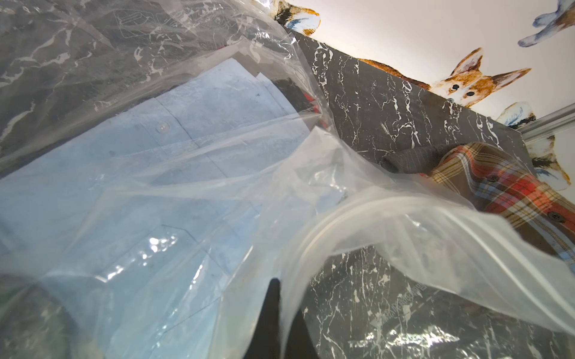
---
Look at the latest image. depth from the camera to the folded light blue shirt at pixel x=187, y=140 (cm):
23.1
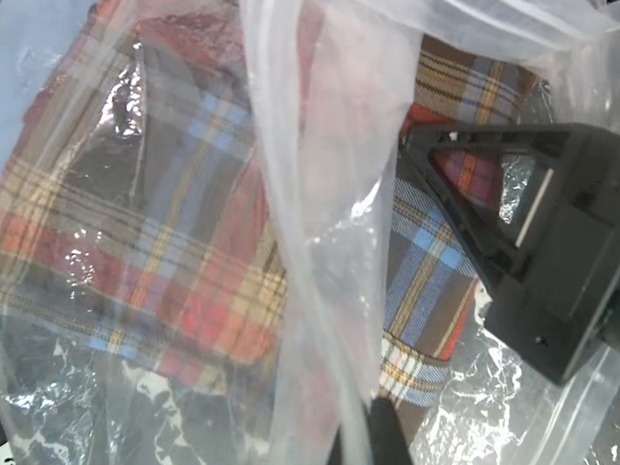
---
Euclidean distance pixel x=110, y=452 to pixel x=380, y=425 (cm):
26.1
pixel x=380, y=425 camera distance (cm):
8.8
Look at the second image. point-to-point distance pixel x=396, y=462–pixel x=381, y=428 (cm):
0.8
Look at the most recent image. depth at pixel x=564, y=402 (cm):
29.3
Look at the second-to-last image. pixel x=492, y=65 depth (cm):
43.8
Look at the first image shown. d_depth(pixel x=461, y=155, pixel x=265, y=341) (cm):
27.1
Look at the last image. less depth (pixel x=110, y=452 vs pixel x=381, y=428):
pixel x=381, y=428
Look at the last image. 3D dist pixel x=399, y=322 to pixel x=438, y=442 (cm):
14.9
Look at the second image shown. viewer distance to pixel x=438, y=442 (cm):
29.4
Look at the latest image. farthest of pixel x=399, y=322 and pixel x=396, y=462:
pixel x=399, y=322
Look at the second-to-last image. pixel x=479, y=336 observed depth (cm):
29.9
